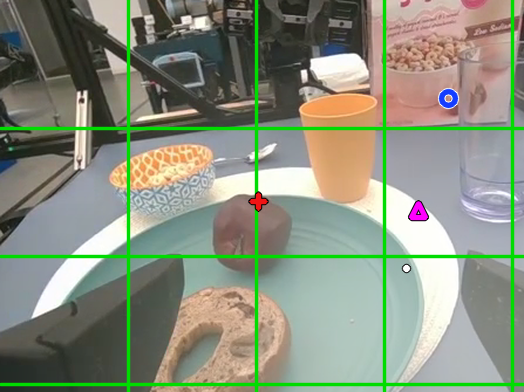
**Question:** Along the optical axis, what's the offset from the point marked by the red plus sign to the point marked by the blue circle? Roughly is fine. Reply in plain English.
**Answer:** Close to 246 mm.

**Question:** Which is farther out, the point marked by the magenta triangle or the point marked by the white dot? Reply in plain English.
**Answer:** The point marked by the magenta triangle lies farther out.

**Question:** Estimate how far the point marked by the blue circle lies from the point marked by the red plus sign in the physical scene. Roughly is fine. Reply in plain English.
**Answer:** It's about 400 mm.

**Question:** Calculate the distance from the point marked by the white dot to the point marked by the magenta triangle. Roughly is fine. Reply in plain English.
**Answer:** I get 127 mm.

